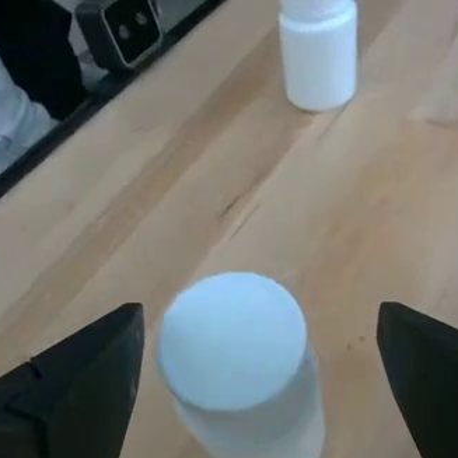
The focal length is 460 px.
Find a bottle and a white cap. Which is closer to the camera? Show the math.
Bottle: pixel (317, 21), depth ≈ 22.6 cm
White cap: pixel (233, 338), depth ≈ 10.4 cm
Compare the depths: 10.4 < 22.6
Closer: white cap
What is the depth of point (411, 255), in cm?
19.2
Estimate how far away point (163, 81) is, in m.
0.319
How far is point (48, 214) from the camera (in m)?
0.256
